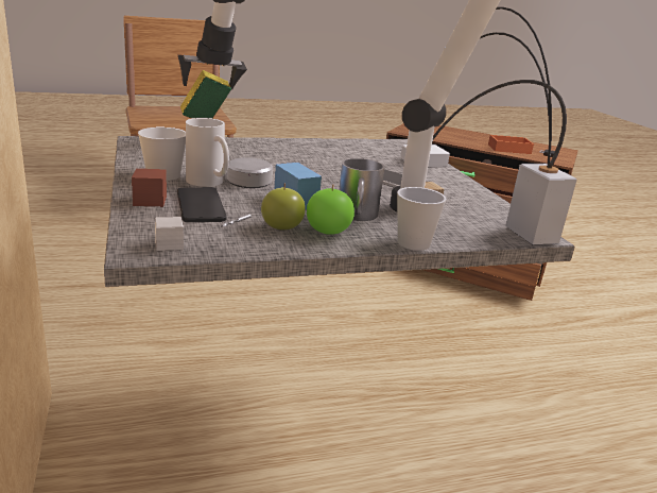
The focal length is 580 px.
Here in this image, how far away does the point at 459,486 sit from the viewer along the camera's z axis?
140.1cm

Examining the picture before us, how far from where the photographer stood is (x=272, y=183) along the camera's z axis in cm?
110.5

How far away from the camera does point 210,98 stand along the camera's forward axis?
126.2 cm

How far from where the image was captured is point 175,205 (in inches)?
37.75

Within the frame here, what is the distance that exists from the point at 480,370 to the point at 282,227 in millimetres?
1164

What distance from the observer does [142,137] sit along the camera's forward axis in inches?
40.33

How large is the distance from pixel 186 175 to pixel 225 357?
0.84 m

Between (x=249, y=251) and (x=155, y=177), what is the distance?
0.23m

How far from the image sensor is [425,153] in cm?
98.3

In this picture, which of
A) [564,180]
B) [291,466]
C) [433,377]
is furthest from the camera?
[433,377]

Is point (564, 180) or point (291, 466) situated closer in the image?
point (564, 180)

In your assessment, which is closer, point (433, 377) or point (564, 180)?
point (564, 180)

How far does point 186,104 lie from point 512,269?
4.560ft

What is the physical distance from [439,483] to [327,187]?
0.78m

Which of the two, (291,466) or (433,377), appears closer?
(291,466)

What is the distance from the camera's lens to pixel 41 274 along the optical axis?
6.898 ft

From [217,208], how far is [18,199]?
55.0cm

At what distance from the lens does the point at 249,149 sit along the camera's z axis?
1301 millimetres

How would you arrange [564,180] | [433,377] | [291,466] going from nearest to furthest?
[564,180]
[291,466]
[433,377]

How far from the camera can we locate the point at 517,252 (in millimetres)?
934

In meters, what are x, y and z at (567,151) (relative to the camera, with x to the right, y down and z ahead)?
(0.980, -0.391, 2.418)

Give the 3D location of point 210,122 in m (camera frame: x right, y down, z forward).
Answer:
(-0.218, -0.229, 1.070)

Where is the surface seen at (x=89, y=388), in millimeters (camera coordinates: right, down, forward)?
(-650, 386, 1578)
